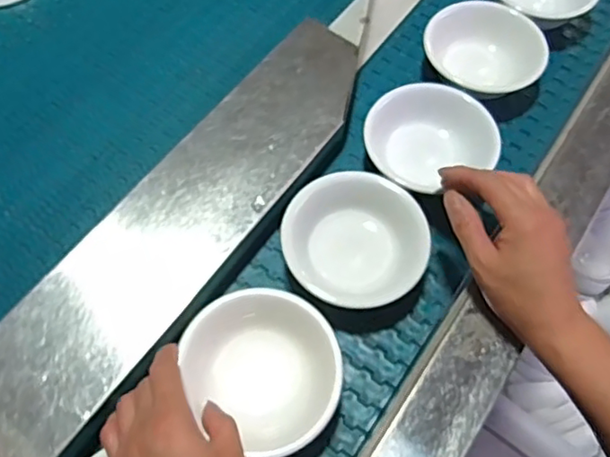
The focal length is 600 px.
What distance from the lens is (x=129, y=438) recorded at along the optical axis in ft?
1.19

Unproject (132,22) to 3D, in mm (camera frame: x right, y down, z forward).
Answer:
(-184, -219, 622)

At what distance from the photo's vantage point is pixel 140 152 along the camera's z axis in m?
0.55

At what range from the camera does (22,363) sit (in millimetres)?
419

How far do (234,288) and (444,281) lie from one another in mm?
172

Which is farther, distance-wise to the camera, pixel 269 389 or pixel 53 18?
pixel 53 18

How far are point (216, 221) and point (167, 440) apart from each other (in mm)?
177

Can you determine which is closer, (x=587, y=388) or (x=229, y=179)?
(x=587, y=388)

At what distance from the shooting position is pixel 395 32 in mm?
618

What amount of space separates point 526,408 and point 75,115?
55.0 centimetres

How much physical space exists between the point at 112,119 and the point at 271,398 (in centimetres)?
30.0

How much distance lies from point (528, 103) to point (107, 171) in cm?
40.4

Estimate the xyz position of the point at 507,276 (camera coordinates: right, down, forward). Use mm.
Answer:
(133, 31, 405)

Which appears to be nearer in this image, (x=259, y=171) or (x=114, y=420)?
(x=114, y=420)

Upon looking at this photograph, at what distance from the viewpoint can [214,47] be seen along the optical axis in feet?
1.99

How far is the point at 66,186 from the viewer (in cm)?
53.0

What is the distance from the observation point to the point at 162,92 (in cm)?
57.8

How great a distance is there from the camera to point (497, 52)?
58.1 cm

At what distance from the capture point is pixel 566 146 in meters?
0.51

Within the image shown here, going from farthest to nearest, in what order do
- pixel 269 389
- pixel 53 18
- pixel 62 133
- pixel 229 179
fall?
1. pixel 53 18
2. pixel 62 133
3. pixel 229 179
4. pixel 269 389

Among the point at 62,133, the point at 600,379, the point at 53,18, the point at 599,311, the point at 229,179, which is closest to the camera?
the point at 600,379

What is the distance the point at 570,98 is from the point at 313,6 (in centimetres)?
27.7

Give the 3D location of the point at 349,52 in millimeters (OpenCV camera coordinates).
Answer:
(41, -164, 550)
